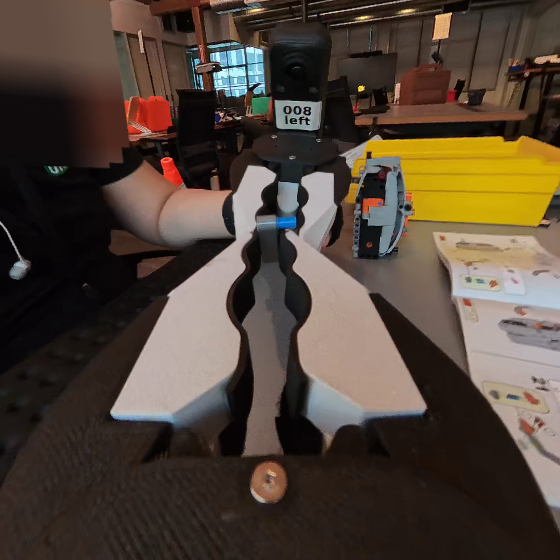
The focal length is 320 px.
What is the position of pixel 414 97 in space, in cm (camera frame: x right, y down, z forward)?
(106.0, -146.0, 244.1)

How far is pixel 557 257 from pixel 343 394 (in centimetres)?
43.0

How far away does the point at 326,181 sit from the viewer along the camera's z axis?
237mm

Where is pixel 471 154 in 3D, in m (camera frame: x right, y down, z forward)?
(0.371, -0.248, 0.610)

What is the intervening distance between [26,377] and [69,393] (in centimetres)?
21.8

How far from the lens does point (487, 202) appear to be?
0.472 m

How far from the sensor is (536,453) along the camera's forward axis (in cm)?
19.1

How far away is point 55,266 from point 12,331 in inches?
2.87

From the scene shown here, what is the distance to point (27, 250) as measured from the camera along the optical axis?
304 millimetres

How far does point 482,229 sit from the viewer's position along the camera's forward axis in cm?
47.5

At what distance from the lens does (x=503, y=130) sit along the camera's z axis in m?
1.551

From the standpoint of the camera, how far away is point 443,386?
7.1 cm

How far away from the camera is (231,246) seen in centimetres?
11.8

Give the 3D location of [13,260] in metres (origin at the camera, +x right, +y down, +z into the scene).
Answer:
(-0.250, -0.020, 0.293)

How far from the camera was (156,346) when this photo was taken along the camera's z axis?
0.260 feet

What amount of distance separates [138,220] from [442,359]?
0.466m

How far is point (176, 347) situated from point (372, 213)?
339mm

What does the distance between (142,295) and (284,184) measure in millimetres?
183
